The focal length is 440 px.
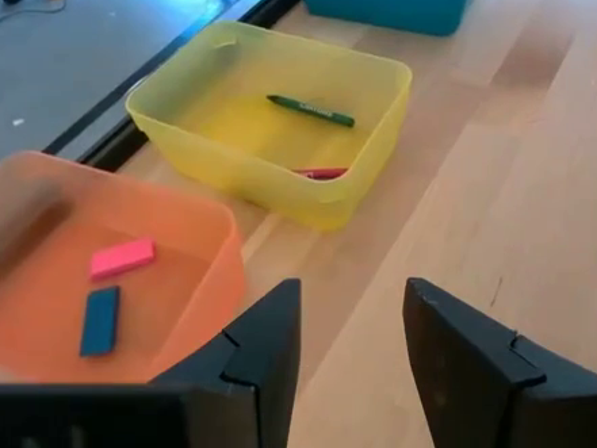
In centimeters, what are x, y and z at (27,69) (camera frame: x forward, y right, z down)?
(214.6, -130.0, -74.2)

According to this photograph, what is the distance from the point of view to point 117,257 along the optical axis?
326 mm

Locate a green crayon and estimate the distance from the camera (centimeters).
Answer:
(309, 110), 39.3 centimeters

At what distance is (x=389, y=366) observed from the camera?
0.264 m

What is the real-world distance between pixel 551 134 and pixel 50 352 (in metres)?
0.411

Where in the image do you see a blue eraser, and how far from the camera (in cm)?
(100, 320), 29.9 cm

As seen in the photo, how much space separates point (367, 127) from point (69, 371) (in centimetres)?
29.0

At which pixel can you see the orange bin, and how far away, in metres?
(11, 275), 0.336 metres

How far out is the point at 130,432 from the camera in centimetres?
3.6

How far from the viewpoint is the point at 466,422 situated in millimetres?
69

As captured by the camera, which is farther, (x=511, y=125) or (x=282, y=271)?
(x=511, y=125)

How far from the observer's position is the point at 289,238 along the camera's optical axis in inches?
12.86

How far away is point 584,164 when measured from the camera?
1.087ft

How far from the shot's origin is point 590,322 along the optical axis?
0.262 metres

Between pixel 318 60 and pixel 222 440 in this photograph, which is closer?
pixel 222 440

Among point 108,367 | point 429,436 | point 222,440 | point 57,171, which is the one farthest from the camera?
point 57,171

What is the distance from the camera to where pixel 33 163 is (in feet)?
1.029

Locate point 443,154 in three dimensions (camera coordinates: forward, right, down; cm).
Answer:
(35.5, 11.9, -5.6)

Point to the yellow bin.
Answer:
(383,104)

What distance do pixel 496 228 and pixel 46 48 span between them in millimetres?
2551

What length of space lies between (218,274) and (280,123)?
185 mm

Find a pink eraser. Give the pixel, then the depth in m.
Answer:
(122, 259), 0.325 m
